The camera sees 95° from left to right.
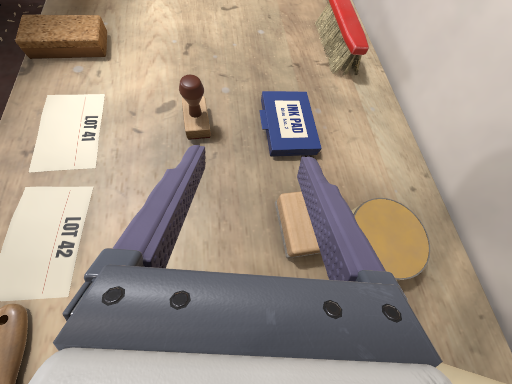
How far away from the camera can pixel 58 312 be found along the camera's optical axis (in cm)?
23.7

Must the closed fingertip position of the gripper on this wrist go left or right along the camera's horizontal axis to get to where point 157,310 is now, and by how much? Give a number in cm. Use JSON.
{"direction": "left", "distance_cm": 2.0}

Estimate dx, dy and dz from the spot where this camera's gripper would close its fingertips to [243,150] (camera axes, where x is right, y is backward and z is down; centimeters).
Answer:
(-1.6, -17.5, -3.9)

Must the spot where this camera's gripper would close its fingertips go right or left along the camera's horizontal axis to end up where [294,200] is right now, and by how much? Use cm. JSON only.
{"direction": "right", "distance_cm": 4.9}

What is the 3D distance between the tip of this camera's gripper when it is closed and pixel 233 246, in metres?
0.150

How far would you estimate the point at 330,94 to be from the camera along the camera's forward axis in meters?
0.409

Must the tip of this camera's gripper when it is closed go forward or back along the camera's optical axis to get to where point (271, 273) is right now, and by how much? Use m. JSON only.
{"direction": "forward", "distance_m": 0.111}

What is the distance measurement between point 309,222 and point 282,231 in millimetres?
38

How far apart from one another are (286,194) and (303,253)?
0.072 m

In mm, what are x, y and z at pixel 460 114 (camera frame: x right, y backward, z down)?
(283, -322, -107)

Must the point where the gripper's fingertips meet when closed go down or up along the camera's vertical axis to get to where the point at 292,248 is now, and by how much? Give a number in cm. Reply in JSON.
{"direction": "down", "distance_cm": 8.5}

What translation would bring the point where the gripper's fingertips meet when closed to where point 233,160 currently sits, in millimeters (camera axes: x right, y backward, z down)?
(-30, -166, -24)

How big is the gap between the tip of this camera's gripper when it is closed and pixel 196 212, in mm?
156

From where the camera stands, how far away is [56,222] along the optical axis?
0.268m

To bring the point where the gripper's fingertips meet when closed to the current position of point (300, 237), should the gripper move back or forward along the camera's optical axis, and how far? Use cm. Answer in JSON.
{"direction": "forward", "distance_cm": 9.8}

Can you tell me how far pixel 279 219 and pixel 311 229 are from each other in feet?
0.149

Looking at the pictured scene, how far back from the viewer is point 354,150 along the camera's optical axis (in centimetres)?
36.7

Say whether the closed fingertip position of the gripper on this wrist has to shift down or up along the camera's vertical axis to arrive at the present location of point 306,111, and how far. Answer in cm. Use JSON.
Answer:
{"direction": "up", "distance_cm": 10.3}

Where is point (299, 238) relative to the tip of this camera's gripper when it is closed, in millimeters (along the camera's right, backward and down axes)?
(52, -97, 74)

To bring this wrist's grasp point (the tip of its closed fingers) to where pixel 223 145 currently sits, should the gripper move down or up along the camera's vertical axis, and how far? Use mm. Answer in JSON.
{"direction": "up", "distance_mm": 47}
